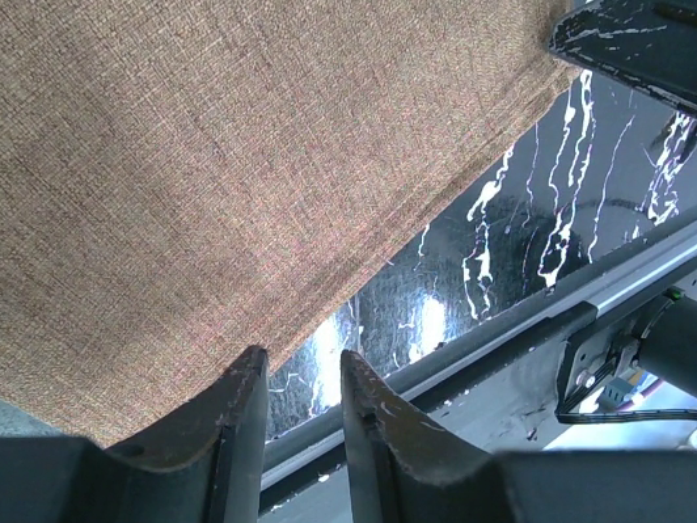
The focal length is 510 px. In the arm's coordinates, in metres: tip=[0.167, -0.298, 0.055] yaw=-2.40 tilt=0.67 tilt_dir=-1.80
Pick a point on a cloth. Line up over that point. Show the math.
Cloth: at (156, 169)
Where the gripper would land: (245, 304)
Error right in the image: about -0.026 m
Error up in the image: about 0.051 m
Image right, in the arm's axes = (cos(yaw), sin(yaw)) = (cos(-2.40), sin(-2.40)) = (-0.737, -0.675)
Image up, in the arm's axes = (-sin(yaw), cos(yaw)) = (0.675, -0.737)
Move = error right * image right + error up * image up = -0.026 * (-0.737, -0.675) + 0.051 * (0.675, -0.737) = (0.054, -0.020) m
New position = tip + move = (0.167, -0.298) + (0.054, -0.020) = (0.221, -0.318) m
Distance to move = sqrt(0.054^2 + (-0.020)^2) = 0.058 m
Lined up before moving (within 0.02 m)? 0.058 >= 0.02, so no
